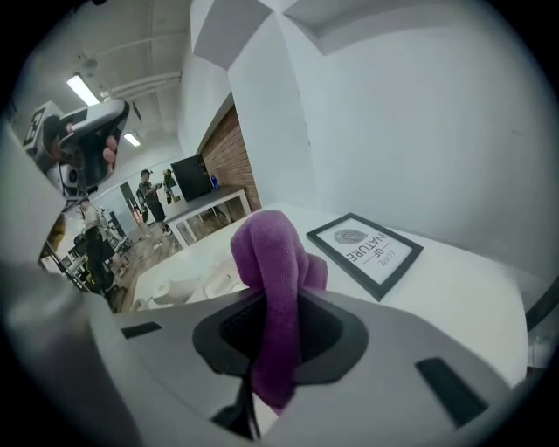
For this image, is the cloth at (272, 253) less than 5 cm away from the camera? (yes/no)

No

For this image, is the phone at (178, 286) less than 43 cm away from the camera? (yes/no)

Yes

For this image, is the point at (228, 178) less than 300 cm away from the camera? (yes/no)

Yes

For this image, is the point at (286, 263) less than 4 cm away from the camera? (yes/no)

No

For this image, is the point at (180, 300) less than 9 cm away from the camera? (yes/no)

No

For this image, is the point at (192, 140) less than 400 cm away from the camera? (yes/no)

Yes

